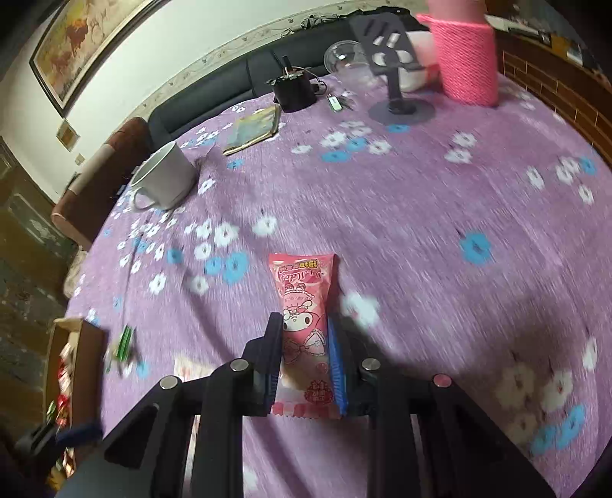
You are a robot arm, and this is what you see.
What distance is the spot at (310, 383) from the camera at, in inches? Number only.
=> 4.0
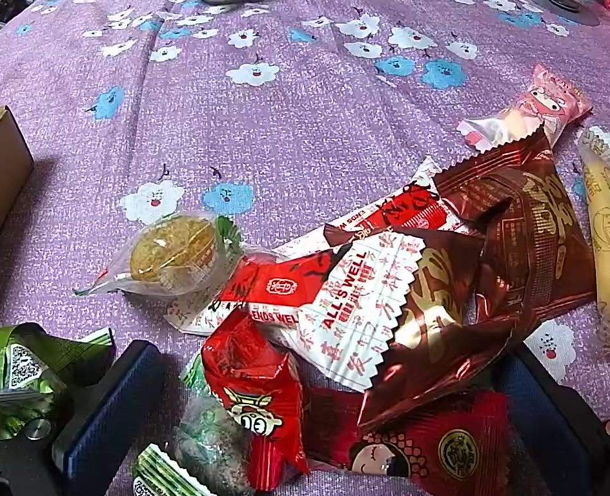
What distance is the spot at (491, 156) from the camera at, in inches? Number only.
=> 4.8
